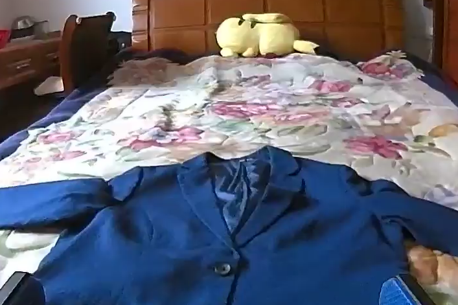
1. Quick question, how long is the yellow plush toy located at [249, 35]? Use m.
0.37 m.
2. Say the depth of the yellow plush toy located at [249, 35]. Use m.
1.72 m.
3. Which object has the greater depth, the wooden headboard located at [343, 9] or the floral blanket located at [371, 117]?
The wooden headboard.
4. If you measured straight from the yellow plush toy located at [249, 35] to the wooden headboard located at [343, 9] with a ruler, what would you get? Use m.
0.53 m.
